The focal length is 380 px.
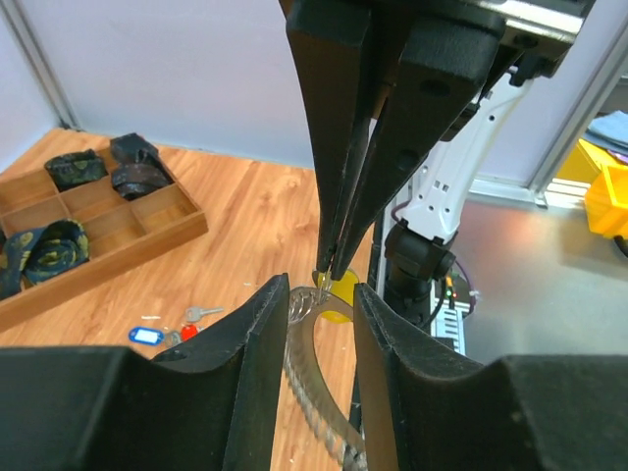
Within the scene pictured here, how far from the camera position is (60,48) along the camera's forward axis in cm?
73.7

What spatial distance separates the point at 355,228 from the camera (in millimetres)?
160

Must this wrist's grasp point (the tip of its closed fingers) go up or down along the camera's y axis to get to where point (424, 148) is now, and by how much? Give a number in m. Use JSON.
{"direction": "up", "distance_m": 0.047}

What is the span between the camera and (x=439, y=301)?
0.554 meters

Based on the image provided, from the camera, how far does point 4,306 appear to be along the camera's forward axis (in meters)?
0.488

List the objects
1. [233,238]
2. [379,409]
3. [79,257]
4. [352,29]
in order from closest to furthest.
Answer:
[379,409] → [352,29] → [79,257] → [233,238]

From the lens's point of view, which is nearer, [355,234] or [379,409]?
[379,409]

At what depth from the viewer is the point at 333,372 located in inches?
19.79

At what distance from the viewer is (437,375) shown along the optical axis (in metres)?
0.042

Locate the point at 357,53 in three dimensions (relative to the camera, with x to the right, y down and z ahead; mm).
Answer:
(10, -47, 97)

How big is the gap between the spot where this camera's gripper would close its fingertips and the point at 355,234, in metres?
0.029

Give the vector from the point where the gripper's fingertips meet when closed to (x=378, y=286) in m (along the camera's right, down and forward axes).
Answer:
(0.091, 0.055, 0.447)

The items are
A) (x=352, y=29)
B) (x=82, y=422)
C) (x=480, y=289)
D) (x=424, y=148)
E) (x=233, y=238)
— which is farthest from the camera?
(x=233, y=238)

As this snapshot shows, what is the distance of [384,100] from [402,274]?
1.414 feet

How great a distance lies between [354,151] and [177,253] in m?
0.537

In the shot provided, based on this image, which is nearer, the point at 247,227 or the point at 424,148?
the point at 424,148

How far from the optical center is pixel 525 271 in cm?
63.2

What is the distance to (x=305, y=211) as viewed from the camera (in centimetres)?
69.3

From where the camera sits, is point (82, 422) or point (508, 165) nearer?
point (82, 422)

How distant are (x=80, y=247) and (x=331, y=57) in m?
0.568

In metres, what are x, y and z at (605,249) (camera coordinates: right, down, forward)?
(0.509, 0.019, 0.674)

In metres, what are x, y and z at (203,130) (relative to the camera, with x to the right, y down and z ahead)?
(-0.251, -0.234, 0.822)

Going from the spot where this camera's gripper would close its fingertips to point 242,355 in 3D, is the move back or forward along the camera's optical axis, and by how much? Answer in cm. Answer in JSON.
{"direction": "back", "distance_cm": 7.5}

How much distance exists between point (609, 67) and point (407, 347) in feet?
2.373

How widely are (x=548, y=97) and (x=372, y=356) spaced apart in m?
0.727

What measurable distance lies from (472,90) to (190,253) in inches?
22.84

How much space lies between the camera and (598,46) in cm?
57.9
